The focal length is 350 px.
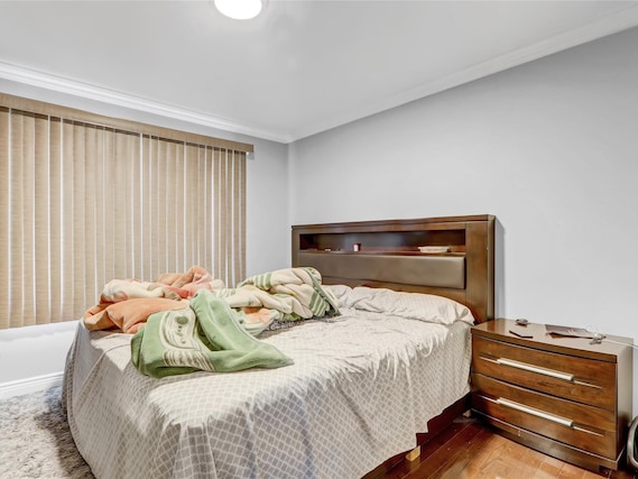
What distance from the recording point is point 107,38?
2.21 meters

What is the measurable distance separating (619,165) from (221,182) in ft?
10.6

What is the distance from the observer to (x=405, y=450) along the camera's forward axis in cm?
177

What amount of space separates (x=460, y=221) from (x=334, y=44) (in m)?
1.55

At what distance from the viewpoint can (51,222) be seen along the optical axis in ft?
8.96

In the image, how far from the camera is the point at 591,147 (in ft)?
7.46

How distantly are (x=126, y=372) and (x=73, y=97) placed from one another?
2.56 metres

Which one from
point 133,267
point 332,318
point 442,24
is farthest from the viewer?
point 133,267

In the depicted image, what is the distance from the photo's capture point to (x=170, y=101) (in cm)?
322

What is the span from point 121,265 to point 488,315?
3.00 m

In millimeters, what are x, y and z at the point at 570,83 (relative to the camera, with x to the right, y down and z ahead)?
(1618, -1007, 2361)

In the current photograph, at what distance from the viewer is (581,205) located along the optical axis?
2.31m

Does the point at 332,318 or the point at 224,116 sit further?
the point at 224,116

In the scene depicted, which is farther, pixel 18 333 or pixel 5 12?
pixel 18 333

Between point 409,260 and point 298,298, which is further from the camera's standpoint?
point 409,260

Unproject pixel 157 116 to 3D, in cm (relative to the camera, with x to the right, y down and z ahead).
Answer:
(-156, -119, 334)

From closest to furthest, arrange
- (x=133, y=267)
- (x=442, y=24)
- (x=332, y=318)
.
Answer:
1. (x=442, y=24)
2. (x=332, y=318)
3. (x=133, y=267)

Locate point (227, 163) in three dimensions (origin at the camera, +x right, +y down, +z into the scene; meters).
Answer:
(-1.00, -0.83, 3.80)

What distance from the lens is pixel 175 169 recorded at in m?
3.41

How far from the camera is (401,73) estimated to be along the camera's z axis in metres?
2.77

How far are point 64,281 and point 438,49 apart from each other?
10.9 feet

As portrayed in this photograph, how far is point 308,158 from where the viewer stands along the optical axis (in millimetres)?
4205

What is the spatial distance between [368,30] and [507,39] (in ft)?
3.04
